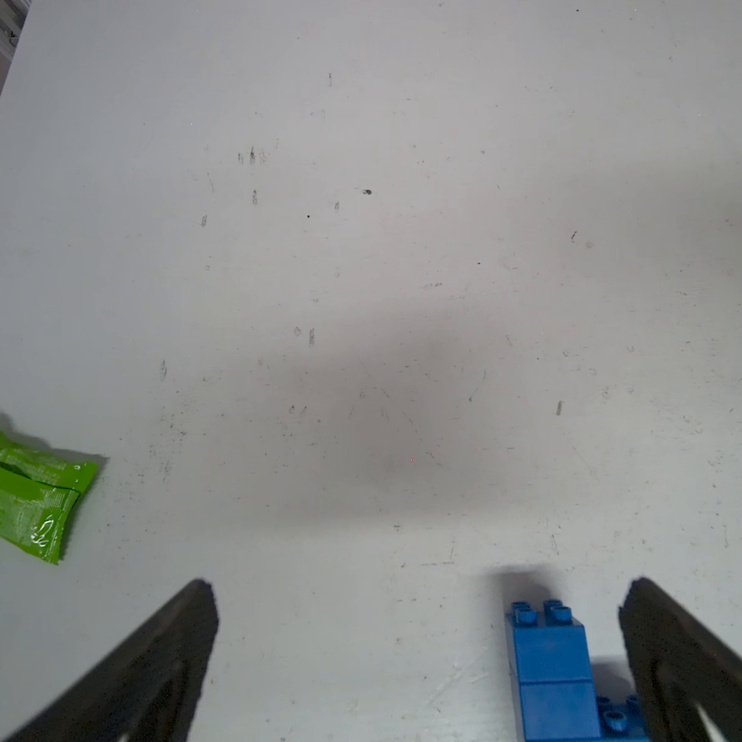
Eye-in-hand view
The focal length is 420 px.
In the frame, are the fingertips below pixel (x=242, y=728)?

No.

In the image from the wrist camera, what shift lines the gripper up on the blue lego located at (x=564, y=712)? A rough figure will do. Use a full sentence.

The end effector points straight at the blue lego located at (x=564, y=712) after shifting 0.06 meters right and 0.11 meters down.

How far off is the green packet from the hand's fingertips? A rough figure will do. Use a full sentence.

The green packet lies roughly 0.27 meters from the fingertips.

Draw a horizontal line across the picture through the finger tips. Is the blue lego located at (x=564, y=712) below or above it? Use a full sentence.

The blue lego located at (x=564, y=712) appears below the finger tips in the picture.

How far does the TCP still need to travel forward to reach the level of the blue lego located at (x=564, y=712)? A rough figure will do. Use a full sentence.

The approach depth from the fingertips to the blue lego located at (x=564, y=712) is about 0.03 meters.

